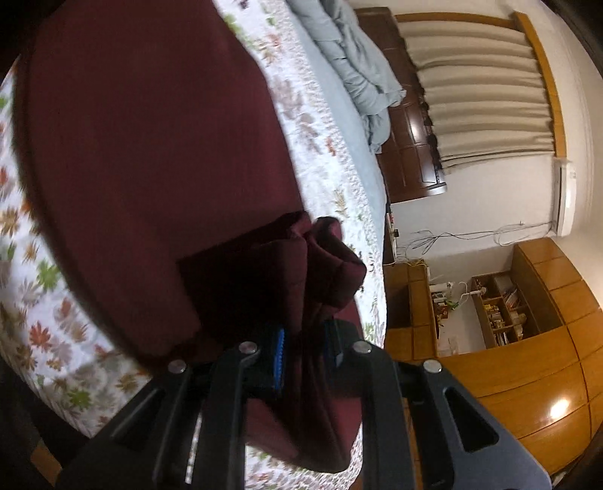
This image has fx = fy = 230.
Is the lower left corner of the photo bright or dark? Mostly dark
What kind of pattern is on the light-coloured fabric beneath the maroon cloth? A floral and leaf pattern
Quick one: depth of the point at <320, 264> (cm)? 10.2 cm.
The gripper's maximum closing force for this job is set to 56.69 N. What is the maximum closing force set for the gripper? The maximum closing force is set to 56.69 N.
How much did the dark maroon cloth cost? I can't tell the cloth's price from a photo.
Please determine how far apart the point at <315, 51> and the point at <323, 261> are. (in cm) 97.8 cm.
